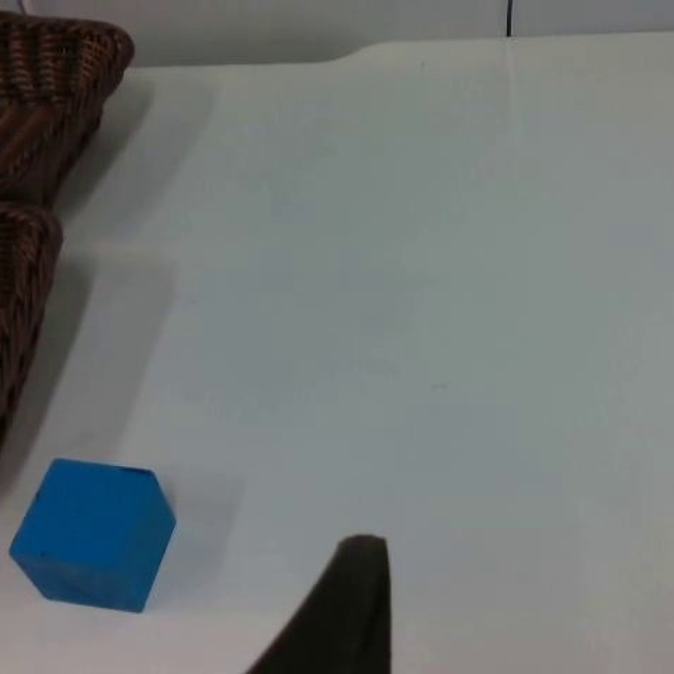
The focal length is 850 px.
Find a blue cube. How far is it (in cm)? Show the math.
Location: (98, 523)
Opposite edges: (68, 601), (119, 466)
Size in the image = sqrt((119 - 68)**2 + (601 - 466)**2) = 144 px
Real size ~ 6.8 cm
Depth = focal length * real size / size in the image = 850 * 6.8 / 144 = 40.1 cm
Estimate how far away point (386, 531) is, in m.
0.431
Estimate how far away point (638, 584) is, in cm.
41.0
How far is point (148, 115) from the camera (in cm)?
66.4
